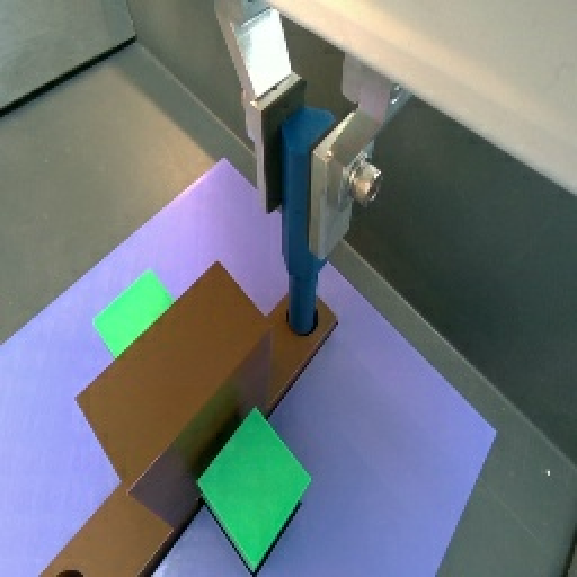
camera to pixel (492, 438) distance pls
(in centimetres)
19.6 cm
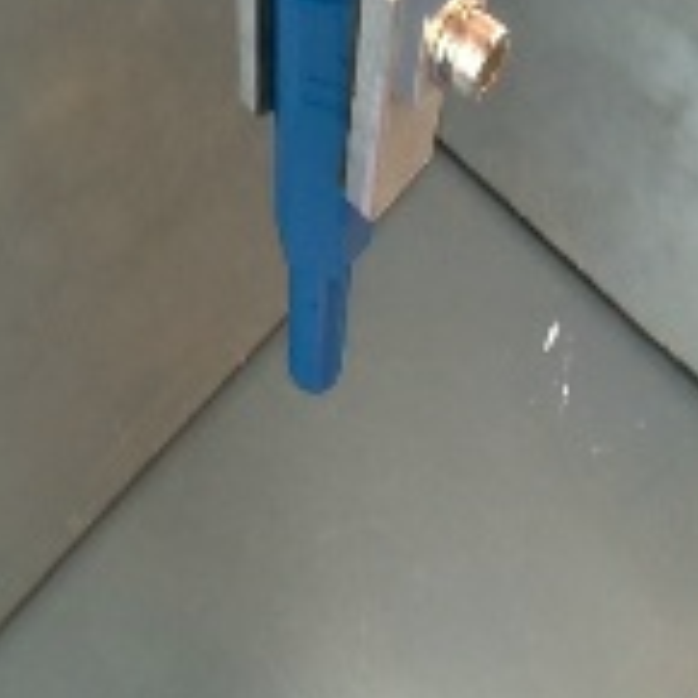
camera to pixel (12, 127) distance pls
(in centimetres)
33.0 cm
